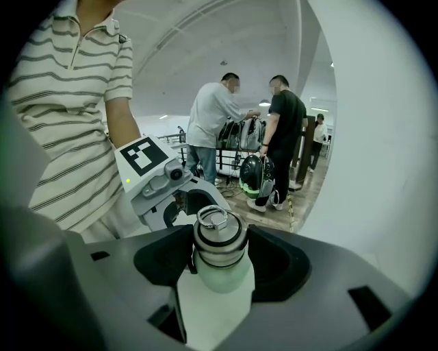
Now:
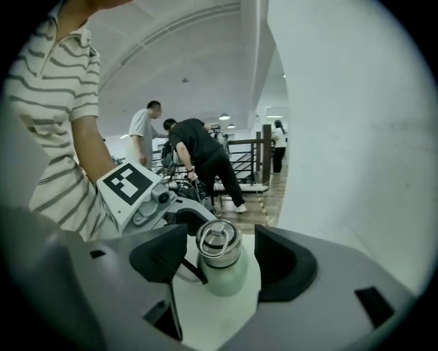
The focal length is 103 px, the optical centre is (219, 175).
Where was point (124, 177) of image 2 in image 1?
[141, 150]
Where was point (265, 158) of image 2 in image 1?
[304, 153]
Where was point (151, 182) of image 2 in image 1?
[167, 157]
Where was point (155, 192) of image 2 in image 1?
[168, 167]
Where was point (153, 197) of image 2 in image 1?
[165, 172]
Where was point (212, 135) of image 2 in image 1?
[249, 120]
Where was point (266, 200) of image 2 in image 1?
[296, 200]
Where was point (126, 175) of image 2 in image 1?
[143, 147]
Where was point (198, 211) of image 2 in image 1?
[211, 195]
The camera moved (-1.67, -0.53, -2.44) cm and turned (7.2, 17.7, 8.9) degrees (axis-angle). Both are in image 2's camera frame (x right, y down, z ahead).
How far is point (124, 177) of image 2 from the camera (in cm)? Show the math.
Match in image 1: (141, 150)
Lens distortion: too large to triangulate
Depth ≈ 10.8 cm
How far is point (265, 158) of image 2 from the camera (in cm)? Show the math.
Match in image 1: (304, 153)
Lens distortion: too large to triangulate
Depth ≈ 178.0 cm
